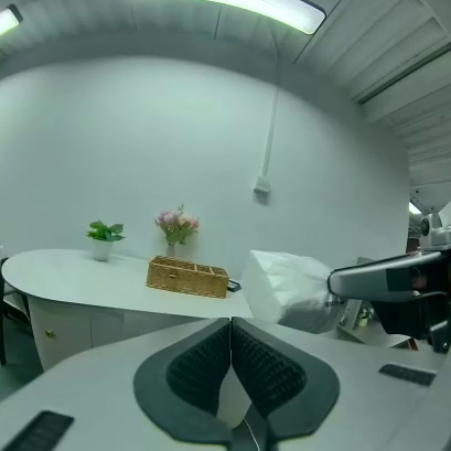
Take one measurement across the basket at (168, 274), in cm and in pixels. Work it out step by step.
Physical span ~ 30.5 cm
Edge pixels: (148, 270), (227, 284)
Span in the image = sqrt((227 - 148)**2 + (284 - 270)**2) = 80 px
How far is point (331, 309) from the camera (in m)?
0.145
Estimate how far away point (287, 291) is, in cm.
14.2
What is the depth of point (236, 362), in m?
0.095
